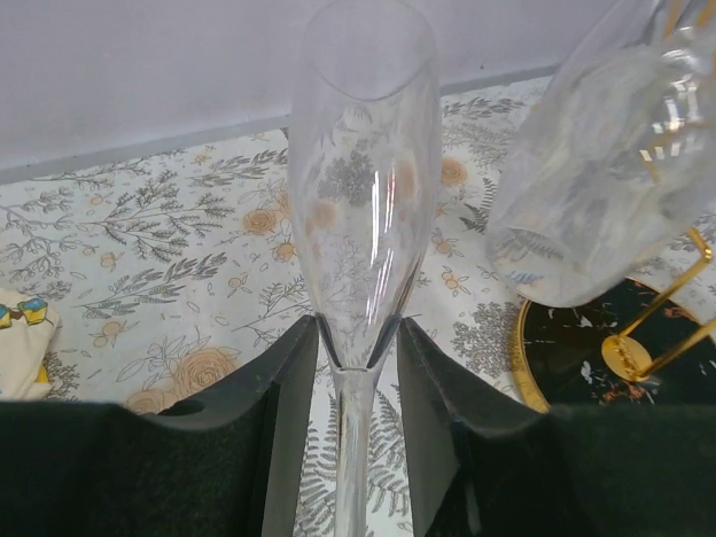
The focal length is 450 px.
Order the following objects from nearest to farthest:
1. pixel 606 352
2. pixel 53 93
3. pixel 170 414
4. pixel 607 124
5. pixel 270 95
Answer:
1. pixel 170 414
2. pixel 607 124
3. pixel 606 352
4. pixel 53 93
5. pixel 270 95

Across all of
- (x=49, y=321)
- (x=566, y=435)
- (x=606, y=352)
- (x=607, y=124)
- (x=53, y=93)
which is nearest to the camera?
(x=566, y=435)

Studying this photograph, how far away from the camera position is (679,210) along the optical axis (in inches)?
5.88

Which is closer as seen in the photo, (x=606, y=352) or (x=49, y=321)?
(x=49, y=321)

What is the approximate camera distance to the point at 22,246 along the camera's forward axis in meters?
0.344

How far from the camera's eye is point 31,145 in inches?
15.74

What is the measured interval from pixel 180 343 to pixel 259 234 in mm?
109

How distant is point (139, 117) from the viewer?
0.424 metres

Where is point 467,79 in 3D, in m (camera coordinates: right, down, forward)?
(0.139, -0.239, 0.563)

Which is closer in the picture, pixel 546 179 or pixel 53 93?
pixel 546 179

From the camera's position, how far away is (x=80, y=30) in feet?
1.146

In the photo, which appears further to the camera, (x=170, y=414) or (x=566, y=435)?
(x=170, y=414)

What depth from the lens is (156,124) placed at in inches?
17.19

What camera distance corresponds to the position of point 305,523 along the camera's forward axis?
0.815 ft

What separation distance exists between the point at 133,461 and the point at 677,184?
0.169 metres

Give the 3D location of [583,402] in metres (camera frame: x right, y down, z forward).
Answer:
(0.146, 0.087, 0.284)

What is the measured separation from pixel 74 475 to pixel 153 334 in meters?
0.304

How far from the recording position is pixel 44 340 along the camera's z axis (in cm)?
27.6

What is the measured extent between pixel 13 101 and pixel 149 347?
0.247 m

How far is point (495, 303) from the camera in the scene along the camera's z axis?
0.348 meters

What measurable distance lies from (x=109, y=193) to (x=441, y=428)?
1.310 feet

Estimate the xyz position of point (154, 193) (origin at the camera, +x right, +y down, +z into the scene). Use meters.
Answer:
(-0.177, -0.065, 0.388)

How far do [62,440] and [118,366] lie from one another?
298 mm
